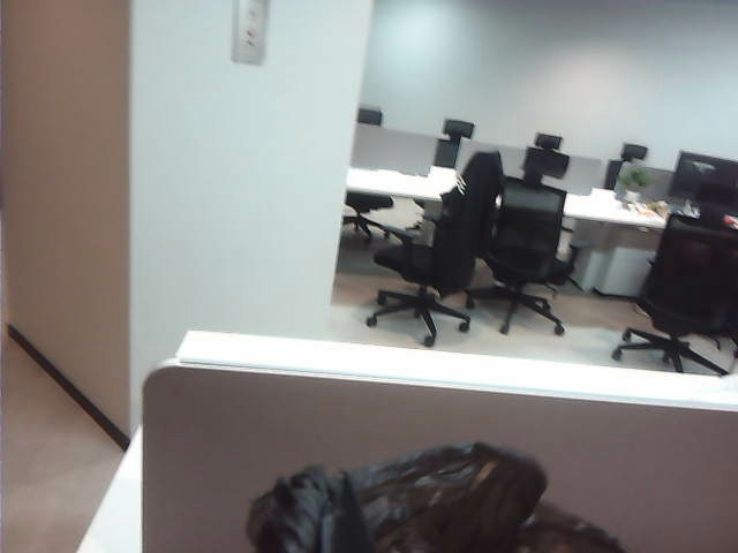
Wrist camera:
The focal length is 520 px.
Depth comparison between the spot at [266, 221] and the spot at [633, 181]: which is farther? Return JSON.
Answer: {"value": "spot at [633, 181]"}
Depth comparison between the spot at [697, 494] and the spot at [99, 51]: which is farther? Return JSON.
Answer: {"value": "spot at [99, 51]"}
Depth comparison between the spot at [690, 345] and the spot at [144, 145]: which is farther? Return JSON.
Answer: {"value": "spot at [690, 345]"}
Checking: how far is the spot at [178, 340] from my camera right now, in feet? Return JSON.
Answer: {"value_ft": 6.4}
